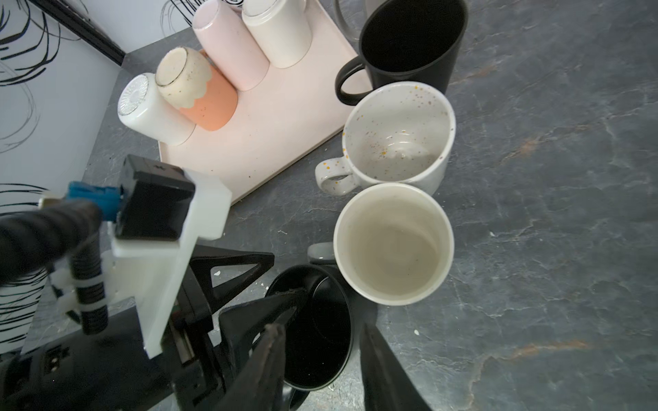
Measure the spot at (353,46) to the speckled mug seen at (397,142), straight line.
17.7 centimeters
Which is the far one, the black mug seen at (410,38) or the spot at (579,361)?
The black mug seen at (410,38)
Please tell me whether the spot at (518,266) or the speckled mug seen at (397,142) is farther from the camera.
The speckled mug seen at (397,142)
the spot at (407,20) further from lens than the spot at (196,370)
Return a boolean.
True
